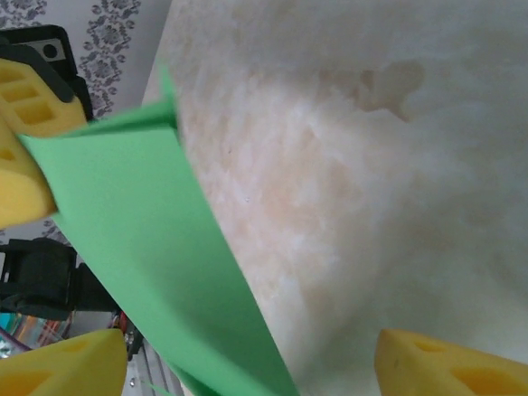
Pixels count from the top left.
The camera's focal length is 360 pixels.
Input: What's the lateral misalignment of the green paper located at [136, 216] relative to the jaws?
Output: It's 2.4 cm left.
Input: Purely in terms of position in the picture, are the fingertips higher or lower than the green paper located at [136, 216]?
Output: The fingertips are lower in the picture.
